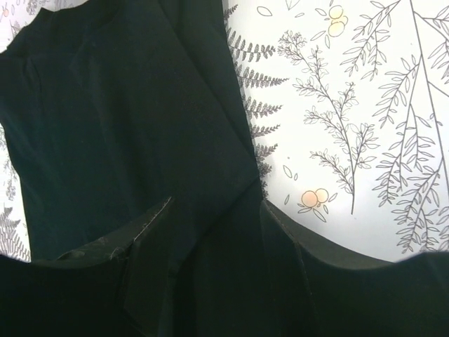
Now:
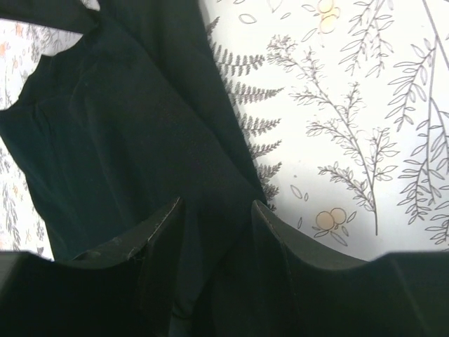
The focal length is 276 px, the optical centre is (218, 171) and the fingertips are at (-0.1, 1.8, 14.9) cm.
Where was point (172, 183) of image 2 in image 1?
[174, 150]
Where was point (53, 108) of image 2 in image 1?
[48, 64]
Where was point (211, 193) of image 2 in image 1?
[211, 162]
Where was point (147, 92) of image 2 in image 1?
[161, 61]
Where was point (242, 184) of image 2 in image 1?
[243, 158]
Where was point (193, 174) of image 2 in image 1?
[197, 143]
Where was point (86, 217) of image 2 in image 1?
[71, 179]
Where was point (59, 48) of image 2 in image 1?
[62, 5]
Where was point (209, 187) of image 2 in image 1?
[210, 157]
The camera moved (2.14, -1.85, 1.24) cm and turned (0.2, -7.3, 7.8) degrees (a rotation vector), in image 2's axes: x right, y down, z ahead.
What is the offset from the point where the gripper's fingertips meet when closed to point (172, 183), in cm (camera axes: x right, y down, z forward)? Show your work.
In image 1: (174, 150)
Lens distortion: small
With the camera's turn undone = (174, 150) rotated by (-0.2, 7.3, -7.8) degrees = (207, 155)
Shift in x = 207 − 172 = 35 px
Pixels from centre = 207 − 218 = -11 px
Depth = (focal length × move right − pixels from centre × move ahead) / shift = (276 × 2.14 − (-11) × 1.24) / 35 = (590.64 − (-13.64)) / 35 = 604.28 / 35 = 17.3 cm
Right of the camera = (x − centre x) × depth / focal length = (172 − 218) × 17.3 / 276 = -2.9 cm
Down from the camera = (y − centre y) × depth / focal length = (183 − 171) × 17.3 / 276 = 0.8 cm
From the fingertips = (right, down, depth) − fingertips = (-2.9, 0.8, 17.3) − (-0.1, 1.8, 14.9) = (-2.8, -1.0, 2.4) cm
Would the fingertips close on that exact spot? no
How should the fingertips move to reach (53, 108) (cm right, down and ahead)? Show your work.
In image 1: (48, 64)
Lens distortion: small
With the camera's turn undone = (48, 64) rotated by (-0.2, 7.3, -7.8) degrees = (82, 92)
Shift in x = 82 − 53 = 29 px
Pixels from centre = 82 − 218 = -136 px
Depth = (focal length × move right − pixels from centre × move ahead) / shift = (276 × 2.14 − (-136) × 1.24) / 29 = (590.64 − (-168.64)) / 29 = 759.28 / 29 = 26.2 cm
Right of the camera ≈ -15.9 cm
Down from the camera ≈ -6.0 cm
From the fingertips = (right, down, depth) − fingertips = (-15.9, -6.0, 26.2) − (-0.1, 1.8, 14.9) = (-15.8, -7.8, 11.3) cm
Would the fingertips close on that exact spot? no
